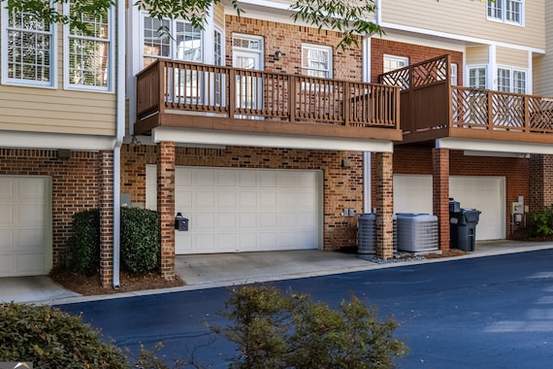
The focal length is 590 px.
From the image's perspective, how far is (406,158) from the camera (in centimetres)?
1723

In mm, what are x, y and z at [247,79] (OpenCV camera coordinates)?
(-658, -2423, 13563)

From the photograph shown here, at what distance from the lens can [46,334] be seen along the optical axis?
363 cm

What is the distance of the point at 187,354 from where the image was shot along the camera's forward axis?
263 inches

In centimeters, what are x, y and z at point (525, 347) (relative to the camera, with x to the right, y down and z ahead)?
(293, 191, 697)

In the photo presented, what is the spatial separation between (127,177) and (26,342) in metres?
9.99

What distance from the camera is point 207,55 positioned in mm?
13368

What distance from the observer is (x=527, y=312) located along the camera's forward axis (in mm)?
8797

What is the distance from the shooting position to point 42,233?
12394 mm

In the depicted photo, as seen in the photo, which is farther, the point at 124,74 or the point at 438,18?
the point at 438,18

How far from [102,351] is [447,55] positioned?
12.7 meters

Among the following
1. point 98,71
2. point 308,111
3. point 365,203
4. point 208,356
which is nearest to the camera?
point 208,356

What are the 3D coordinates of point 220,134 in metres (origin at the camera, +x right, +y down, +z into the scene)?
(-1.15, -1.03, 12.13)

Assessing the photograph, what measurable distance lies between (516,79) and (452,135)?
629cm

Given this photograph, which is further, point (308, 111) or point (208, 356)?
point (308, 111)

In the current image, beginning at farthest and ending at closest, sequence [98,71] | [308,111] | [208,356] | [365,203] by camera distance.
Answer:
[365,203] > [308,111] > [98,71] > [208,356]

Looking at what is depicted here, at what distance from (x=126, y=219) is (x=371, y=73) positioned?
8.62m

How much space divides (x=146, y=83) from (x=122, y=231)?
302 centimetres

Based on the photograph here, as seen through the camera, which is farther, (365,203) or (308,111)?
(365,203)

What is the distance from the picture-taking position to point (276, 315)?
14.5ft

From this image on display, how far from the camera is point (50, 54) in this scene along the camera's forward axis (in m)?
10.9

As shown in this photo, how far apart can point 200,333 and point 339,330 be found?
13.3ft

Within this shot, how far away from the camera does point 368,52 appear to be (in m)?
16.6
